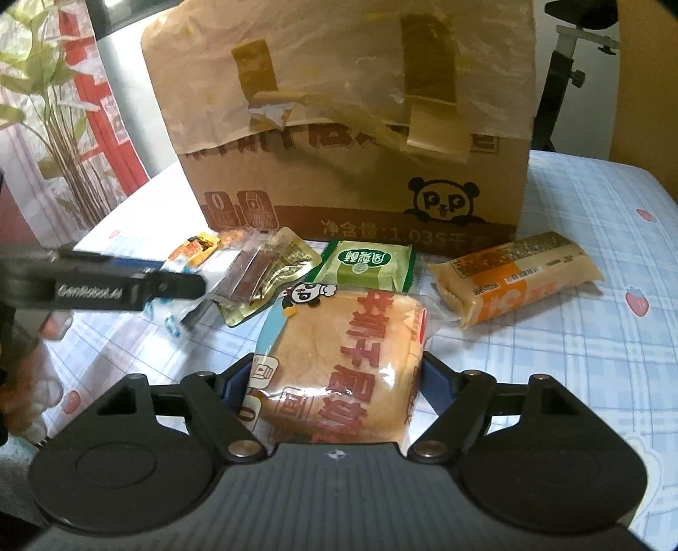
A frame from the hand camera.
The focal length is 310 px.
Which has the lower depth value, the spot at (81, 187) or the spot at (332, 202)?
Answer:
spot at (332, 202)
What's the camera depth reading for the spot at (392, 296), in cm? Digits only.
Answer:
13.6
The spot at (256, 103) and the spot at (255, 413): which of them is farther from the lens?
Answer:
spot at (256, 103)
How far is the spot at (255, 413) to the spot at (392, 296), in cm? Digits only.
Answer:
7.4
